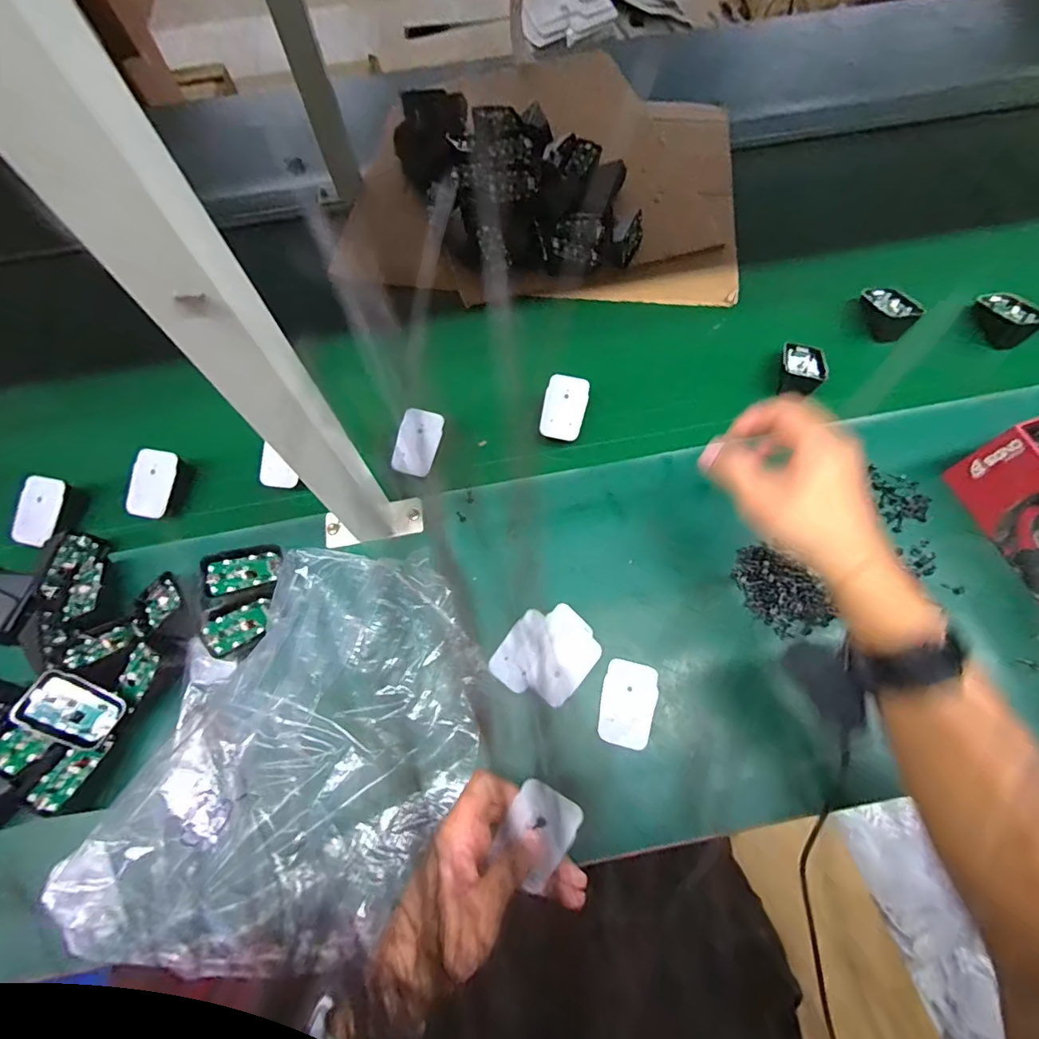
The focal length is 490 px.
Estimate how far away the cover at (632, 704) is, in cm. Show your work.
Edge pixels: (637, 663), (617, 746)
Real span ≈ 7.5 cm
Apparent span = √((637 − 617)² + (746 − 663)²) = 85 px
Depth = focal length × real span / apparent span = 490 × 7.5 / 85 = 43.2 cm
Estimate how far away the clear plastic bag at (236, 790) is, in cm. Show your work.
Edge pixels: (427, 562), (149, 965)
Real span ≈ 41.1 cm
Apparent span = √((427 − 149)² + (965 − 562)²) = 490 px
Depth = focal length × real span / apparent span = 490 × 41.1 / 490 = 41.1 cm
